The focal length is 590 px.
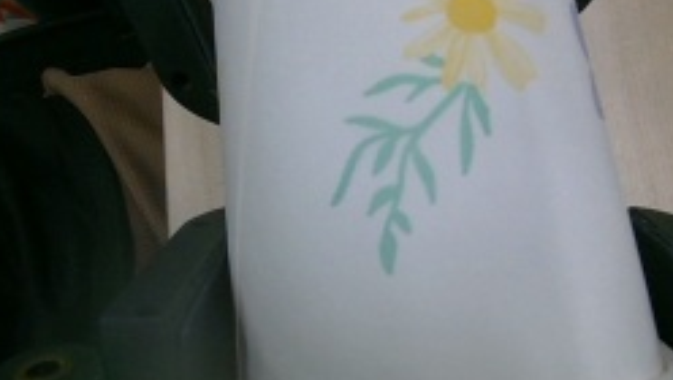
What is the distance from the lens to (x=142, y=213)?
29.7 centimetres

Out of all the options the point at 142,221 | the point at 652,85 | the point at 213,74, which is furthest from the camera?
the point at 142,221

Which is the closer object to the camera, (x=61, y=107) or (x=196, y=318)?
(x=196, y=318)

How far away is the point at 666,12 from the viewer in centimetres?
18.1

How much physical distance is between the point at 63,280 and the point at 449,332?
25.8cm

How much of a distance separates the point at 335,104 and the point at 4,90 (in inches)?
16.79

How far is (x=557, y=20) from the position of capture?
0.202 feet

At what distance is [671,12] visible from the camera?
0.181m

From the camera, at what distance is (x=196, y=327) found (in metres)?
0.067

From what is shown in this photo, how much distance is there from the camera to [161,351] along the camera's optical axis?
6.3cm

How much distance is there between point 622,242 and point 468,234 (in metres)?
0.020

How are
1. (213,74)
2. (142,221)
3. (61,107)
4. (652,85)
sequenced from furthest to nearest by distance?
(61,107), (142,221), (652,85), (213,74)

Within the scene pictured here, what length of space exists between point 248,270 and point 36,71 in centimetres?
41.0

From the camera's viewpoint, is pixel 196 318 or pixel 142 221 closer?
pixel 196 318

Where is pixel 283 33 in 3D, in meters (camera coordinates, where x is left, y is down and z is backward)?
(0.005, -0.016, -0.062)

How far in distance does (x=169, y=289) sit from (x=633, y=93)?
0.160 m

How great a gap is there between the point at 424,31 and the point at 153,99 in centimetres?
28.5

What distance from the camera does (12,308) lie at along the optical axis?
0.263 metres

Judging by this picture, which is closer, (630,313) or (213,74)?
(630,313)

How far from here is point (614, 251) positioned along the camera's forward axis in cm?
6.1

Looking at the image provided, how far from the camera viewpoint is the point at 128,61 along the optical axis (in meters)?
0.400

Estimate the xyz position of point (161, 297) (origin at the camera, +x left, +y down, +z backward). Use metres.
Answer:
(0.019, 0.012, -0.067)

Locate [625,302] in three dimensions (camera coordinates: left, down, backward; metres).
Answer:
(-0.031, 0.012, -0.061)
